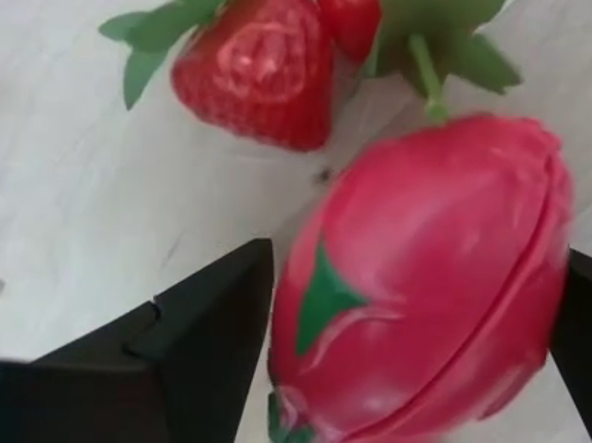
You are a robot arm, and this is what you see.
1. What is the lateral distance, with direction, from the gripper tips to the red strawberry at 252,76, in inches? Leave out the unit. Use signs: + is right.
-1.1
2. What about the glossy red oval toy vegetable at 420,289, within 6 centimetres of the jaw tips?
Yes
